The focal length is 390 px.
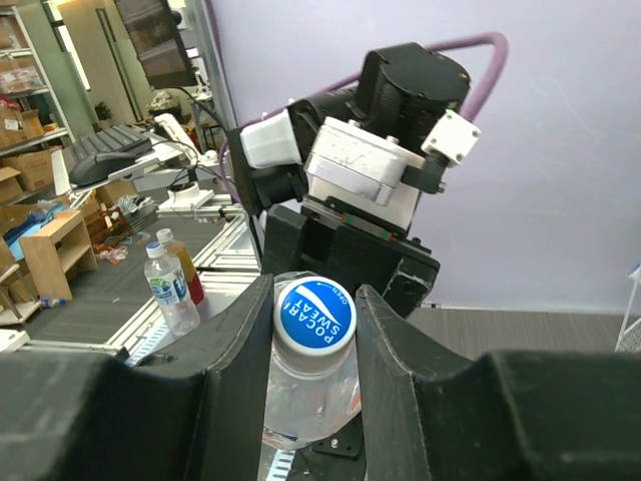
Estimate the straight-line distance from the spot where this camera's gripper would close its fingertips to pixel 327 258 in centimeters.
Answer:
9.5

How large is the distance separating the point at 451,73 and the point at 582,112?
50.5cm

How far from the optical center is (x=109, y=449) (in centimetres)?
4.0

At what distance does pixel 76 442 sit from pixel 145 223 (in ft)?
12.157

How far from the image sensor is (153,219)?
11.409 feet

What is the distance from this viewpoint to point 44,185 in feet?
10.728

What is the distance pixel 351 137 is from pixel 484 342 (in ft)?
1.996

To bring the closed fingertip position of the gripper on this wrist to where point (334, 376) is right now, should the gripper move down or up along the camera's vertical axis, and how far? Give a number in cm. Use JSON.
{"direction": "down", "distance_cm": 3.2}

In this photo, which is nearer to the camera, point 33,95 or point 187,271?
point 187,271

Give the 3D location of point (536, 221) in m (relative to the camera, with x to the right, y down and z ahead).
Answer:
(0.391, -0.033, 0.711)

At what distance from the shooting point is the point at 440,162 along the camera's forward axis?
0.576 feet

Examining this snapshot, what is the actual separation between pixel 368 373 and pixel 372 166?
9.7cm

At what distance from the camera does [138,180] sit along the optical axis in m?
0.791

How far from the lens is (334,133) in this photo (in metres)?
0.175

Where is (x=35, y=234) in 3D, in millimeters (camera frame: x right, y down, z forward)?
(-1748, -31, 2368)

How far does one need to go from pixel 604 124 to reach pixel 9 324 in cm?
292.6

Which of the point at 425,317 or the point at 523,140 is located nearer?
the point at 523,140

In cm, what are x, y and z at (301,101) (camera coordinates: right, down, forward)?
(-1.7, -11.6, 32.8)

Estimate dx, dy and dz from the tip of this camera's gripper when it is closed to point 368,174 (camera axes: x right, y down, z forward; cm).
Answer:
(2.3, -4.7, 2.3)

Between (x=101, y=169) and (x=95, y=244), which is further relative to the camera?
(x=95, y=244)

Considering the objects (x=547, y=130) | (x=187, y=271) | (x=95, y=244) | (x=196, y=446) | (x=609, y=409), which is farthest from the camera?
(x=95, y=244)

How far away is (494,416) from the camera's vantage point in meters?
0.036

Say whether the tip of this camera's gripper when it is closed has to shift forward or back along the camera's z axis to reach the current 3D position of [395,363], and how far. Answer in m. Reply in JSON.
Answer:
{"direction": "back", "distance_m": 0.078}

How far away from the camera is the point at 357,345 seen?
130 mm

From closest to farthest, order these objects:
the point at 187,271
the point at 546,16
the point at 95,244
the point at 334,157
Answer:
the point at 334,157, the point at 546,16, the point at 187,271, the point at 95,244

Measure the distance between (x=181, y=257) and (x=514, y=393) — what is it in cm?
84.2

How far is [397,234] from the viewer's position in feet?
0.734
